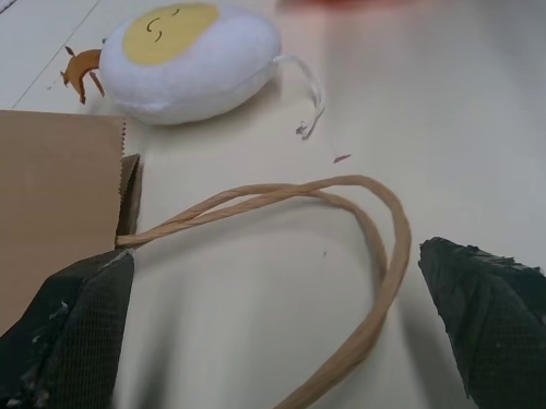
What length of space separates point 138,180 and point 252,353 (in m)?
0.10

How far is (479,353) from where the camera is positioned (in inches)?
3.11

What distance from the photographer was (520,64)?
0.18m

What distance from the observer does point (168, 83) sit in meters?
0.19

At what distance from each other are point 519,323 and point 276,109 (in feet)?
0.51

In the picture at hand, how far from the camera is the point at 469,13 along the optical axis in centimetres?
22.1

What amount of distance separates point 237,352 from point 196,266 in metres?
0.04

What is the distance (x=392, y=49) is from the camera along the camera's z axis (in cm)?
21.6

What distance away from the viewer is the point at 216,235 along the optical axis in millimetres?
160

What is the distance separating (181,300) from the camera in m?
0.14

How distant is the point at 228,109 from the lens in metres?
0.20

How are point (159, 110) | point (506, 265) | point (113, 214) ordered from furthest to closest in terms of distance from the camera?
point (159, 110) > point (113, 214) > point (506, 265)

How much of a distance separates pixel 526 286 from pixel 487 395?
0.02 meters

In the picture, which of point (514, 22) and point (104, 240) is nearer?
point (104, 240)

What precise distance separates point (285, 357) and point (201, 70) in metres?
0.12

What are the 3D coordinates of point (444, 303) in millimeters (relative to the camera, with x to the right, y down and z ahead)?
(37, 21, 92)

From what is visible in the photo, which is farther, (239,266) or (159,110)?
(159,110)

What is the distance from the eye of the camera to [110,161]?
0.17 m

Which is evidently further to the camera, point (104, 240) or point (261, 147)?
point (261, 147)

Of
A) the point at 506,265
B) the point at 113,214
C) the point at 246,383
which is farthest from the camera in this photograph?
the point at 113,214

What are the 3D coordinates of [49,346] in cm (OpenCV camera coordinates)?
(-3.2, 2.1, 6.0)

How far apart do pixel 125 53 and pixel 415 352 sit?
0.18m

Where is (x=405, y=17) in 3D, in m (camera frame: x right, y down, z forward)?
(0.069, -0.097, 0.233)
